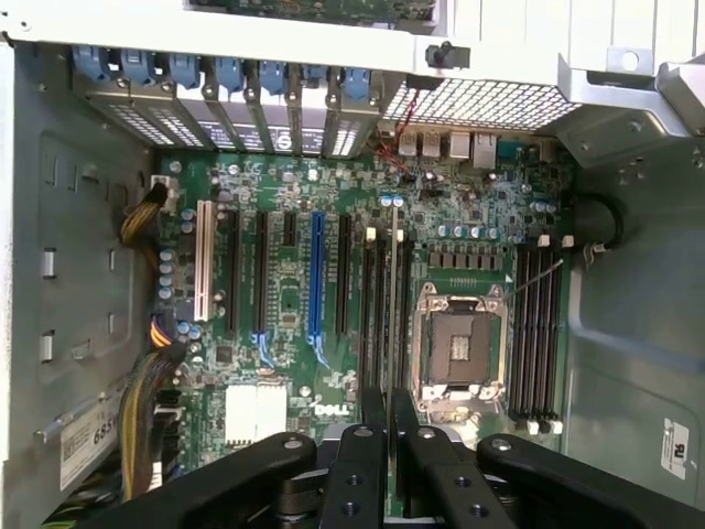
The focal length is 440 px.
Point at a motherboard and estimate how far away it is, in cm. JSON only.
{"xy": [310, 270], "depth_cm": 32.1}
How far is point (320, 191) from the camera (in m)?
0.330
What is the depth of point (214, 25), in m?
0.171
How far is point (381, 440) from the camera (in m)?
0.107
